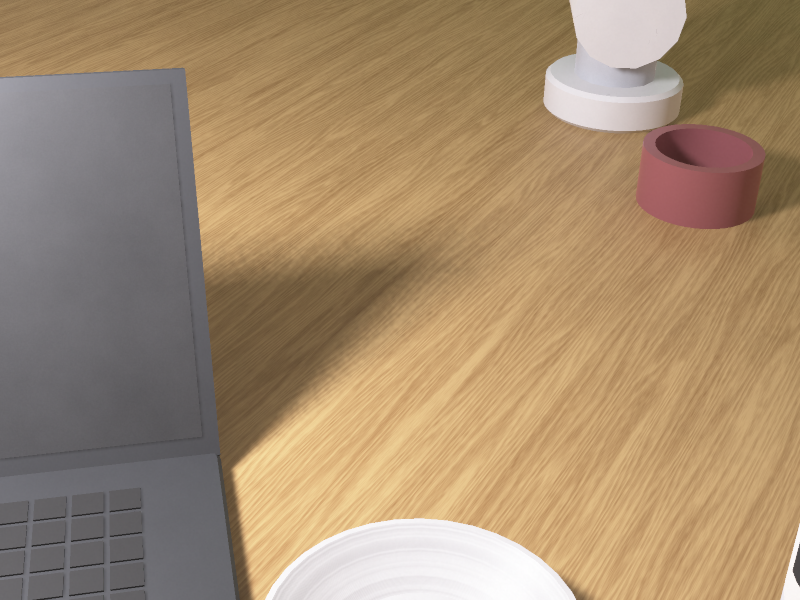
From the camera's viewpoint, the farther of pixel [181, 431] and pixel [702, 286] is pixel [702, 286].
Comparing how far pixel [63, 301] and pixel [767, 123] are from the camera, the farther is pixel [767, 123].
The camera sees pixel [188, 269] at a depth of 0.664 m.
Depth comparison of pixel [752, 173] and pixel [9, 284]: the farther is pixel [752, 173].
The vector from pixel [181, 431] to pixel [63, 301] has a length of 0.095 m.
The vector from pixel [702, 286] to pixel [9, 284] has a length of 0.476 m.
